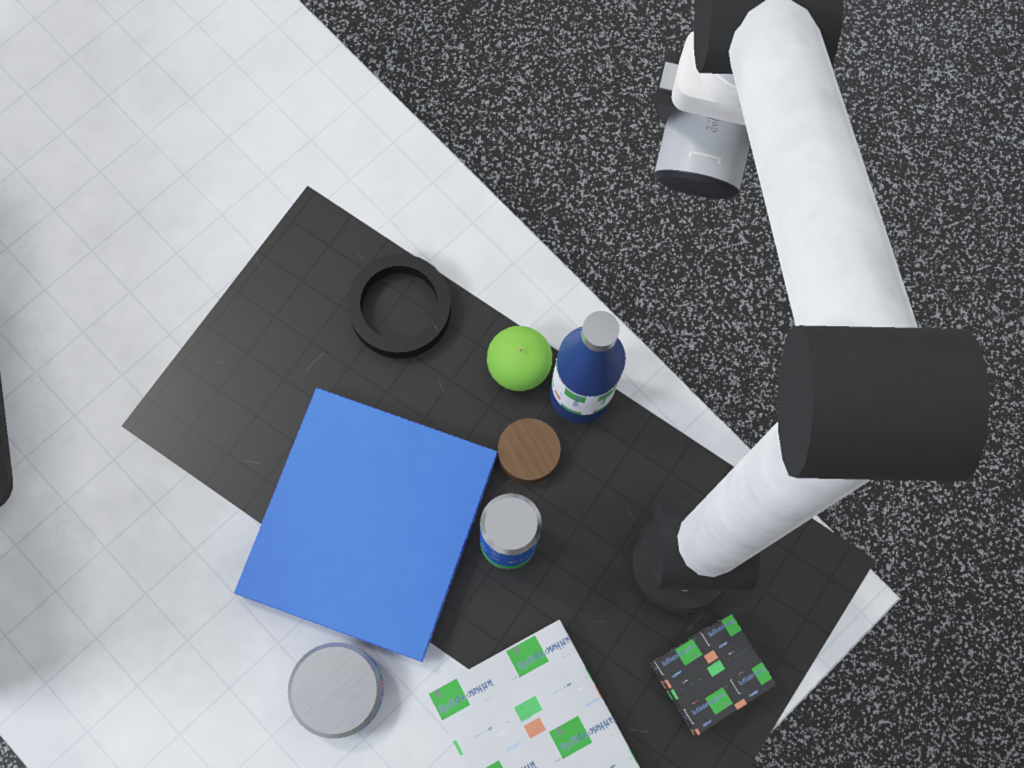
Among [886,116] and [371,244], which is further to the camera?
[886,116]

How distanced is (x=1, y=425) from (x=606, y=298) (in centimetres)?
113.7

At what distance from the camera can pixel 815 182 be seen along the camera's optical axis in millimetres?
681

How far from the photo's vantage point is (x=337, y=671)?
1.181 m

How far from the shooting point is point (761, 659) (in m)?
1.225

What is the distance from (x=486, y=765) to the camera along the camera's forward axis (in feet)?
3.860

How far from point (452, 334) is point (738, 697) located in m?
0.440

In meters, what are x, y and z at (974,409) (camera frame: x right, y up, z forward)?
(0.207, -0.011, 0.584)

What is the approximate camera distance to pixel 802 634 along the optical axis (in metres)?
1.232

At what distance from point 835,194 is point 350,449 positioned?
0.668 meters

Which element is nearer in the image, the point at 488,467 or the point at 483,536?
the point at 483,536

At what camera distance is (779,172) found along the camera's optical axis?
70.2cm

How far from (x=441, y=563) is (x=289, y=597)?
14.3 centimetres

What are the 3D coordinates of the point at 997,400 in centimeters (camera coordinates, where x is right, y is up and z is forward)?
(79.9, -2.7, 214.3)

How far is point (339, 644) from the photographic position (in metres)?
1.189

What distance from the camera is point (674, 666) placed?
1.192 metres

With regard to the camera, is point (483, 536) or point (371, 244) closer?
point (483, 536)
